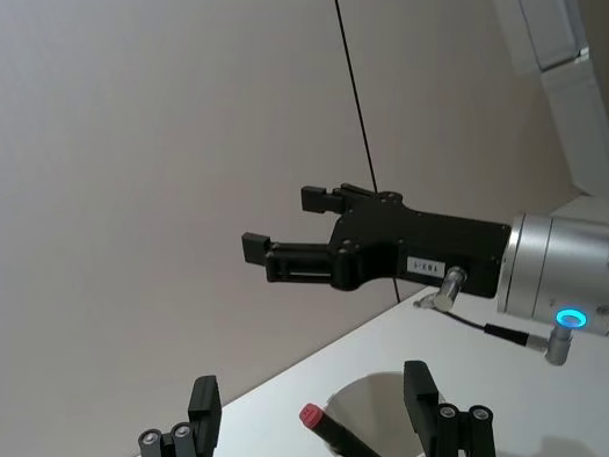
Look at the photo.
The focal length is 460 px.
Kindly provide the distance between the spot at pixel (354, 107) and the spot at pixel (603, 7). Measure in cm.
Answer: 56.5 cm
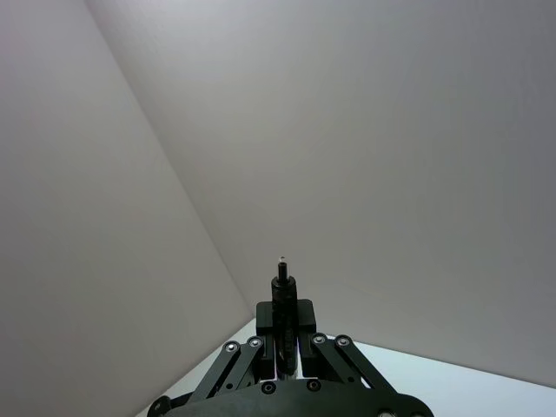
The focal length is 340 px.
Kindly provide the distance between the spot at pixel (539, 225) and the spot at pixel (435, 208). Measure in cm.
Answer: 12.2 cm
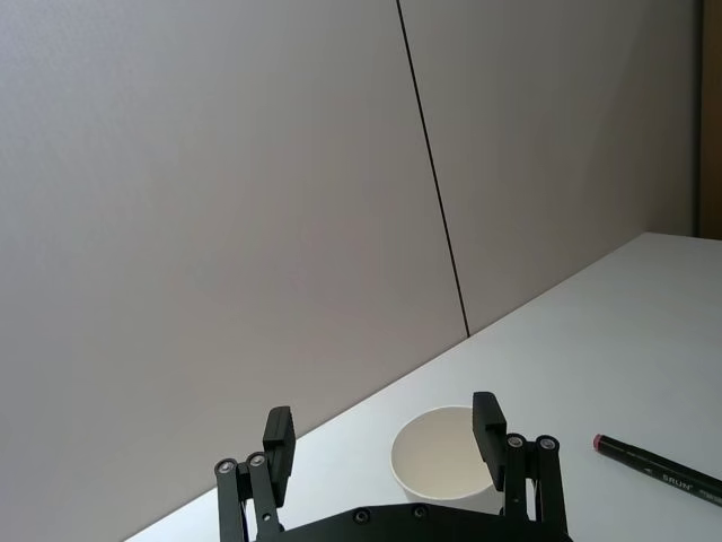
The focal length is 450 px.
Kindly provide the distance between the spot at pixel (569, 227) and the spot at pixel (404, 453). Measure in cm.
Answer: 60.0 cm
